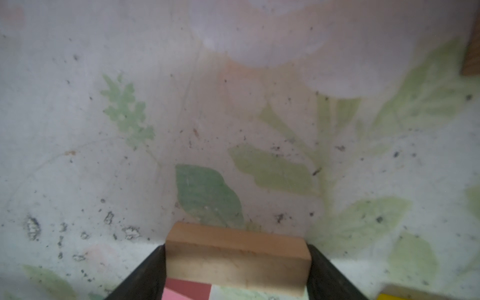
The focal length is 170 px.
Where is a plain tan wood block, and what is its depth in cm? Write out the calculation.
Position in the image: (215, 255)
Endpoints: (165, 248), (309, 268)
Size in the image = √((309 − 165)² + (268 − 248)²) = 145 px
True size ≈ 7.3 cm
Depth = focal length × true size / size in the image = 170 × 7.3 / 145 = 8.6 cm
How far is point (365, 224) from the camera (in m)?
0.092
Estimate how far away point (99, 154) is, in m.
0.093
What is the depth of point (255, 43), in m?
0.073
